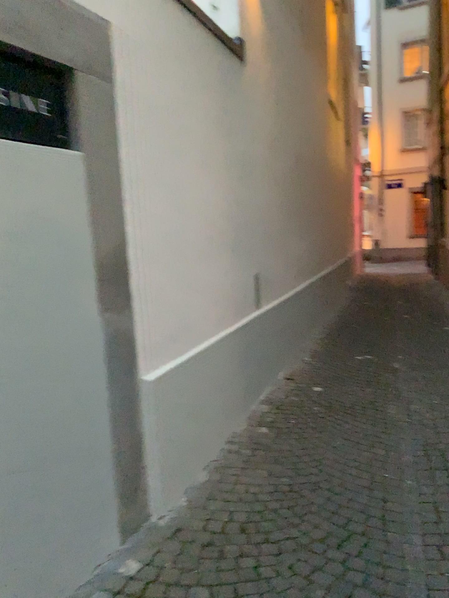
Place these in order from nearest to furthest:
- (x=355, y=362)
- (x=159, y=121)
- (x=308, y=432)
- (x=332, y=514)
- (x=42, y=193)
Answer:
1. (x=42, y=193)
2. (x=332, y=514)
3. (x=159, y=121)
4. (x=308, y=432)
5. (x=355, y=362)

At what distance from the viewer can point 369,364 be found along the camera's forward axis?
471 cm

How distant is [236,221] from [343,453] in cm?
173

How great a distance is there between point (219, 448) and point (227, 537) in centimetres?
87

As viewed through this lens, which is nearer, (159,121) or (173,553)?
(173,553)

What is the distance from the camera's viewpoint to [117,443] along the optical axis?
6.79 ft

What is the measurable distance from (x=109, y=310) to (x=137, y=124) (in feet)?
2.81

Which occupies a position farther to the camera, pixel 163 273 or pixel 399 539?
pixel 163 273

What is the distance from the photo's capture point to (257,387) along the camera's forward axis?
391 centimetres

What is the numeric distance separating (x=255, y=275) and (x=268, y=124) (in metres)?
1.46

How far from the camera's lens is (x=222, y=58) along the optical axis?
11.0 ft

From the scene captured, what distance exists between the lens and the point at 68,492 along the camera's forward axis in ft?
5.90

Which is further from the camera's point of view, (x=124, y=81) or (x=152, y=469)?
(x=152, y=469)

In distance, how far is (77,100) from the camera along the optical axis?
184 centimetres

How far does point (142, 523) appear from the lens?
2156 millimetres

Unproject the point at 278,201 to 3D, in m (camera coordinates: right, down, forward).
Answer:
(0.53, -0.89, 4.82)

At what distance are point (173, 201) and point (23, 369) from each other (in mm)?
1274

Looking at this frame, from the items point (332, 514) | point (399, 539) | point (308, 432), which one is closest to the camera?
point (399, 539)

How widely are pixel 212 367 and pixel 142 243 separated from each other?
1065 millimetres

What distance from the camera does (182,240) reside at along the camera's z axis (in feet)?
8.81

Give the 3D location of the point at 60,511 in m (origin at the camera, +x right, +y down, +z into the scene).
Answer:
(-0.58, 0.78, 1.77)

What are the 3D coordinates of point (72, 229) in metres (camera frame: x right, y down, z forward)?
(-0.55, -0.23, 1.82)

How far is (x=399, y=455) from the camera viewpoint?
287 centimetres
